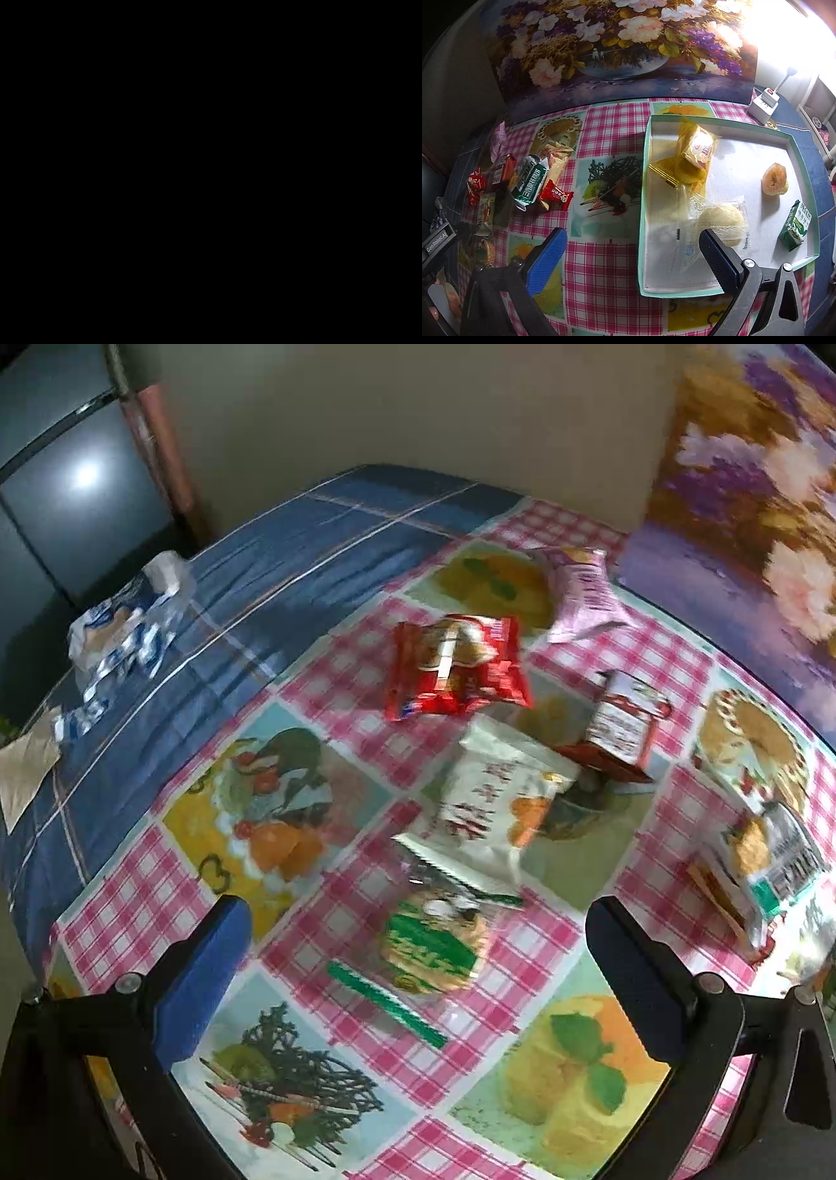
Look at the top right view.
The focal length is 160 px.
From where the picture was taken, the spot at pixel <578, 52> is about 0.210 meters away.
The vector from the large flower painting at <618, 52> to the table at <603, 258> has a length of 0.326 meters.
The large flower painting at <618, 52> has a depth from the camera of 0.213 meters.
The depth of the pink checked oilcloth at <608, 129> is 0.258 meters.
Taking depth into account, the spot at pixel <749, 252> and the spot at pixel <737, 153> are 0.149 meters apart.
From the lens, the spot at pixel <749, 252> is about 0.145 meters away.
